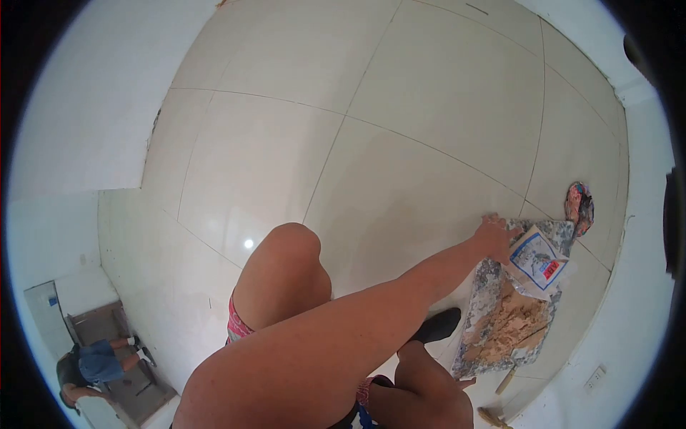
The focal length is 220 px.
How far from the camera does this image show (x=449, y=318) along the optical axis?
56.2 centimetres

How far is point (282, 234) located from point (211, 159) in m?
0.597

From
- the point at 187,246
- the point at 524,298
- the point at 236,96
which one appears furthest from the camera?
the point at 187,246

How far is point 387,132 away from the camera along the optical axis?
1.882 ft

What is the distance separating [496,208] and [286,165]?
2.188ft

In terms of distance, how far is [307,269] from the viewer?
32.1 centimetres

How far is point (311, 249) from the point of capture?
34.7 cm

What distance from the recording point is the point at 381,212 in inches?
23.94

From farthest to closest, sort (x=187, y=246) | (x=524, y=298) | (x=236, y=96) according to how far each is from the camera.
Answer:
(x=187, y=246), (x=236, y=96), (x=524, y=298)

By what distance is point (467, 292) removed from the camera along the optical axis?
55.5 cm

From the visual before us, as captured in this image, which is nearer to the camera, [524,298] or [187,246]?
[524,298]

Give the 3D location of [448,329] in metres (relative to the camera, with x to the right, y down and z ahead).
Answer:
(0.317, 0.327, 0.563)

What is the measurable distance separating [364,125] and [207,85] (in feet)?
2.381

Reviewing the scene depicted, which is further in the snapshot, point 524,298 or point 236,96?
point 236,96

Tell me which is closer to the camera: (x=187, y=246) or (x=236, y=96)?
(x=236, y=96)

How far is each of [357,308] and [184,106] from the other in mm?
1109

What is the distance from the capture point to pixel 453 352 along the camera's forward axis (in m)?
0.583

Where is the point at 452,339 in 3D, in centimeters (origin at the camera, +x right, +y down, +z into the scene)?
(35.3, 38.5, 58.8)

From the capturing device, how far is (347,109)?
58.0 centimetres

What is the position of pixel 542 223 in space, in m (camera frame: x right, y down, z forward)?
(0.615, 0.003, 0.481)

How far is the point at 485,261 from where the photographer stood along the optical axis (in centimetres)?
53.7

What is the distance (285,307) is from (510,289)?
2.141 ft

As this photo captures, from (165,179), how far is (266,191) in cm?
61.4
